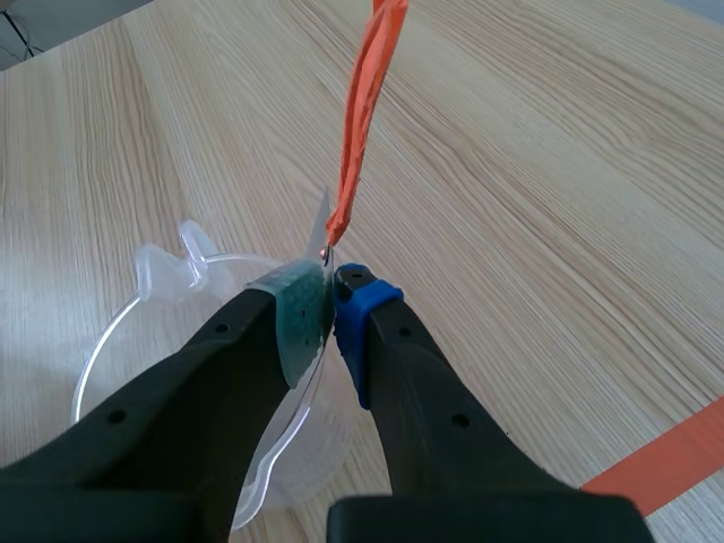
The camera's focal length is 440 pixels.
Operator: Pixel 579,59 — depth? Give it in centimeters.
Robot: Depth: 33.4 centimeters.
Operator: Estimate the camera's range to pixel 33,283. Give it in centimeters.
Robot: It's roughly 32.2 centimeters from the lens.
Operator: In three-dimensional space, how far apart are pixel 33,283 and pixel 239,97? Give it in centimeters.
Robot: 22.4 centimeters
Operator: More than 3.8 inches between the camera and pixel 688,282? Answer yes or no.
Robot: Yes.
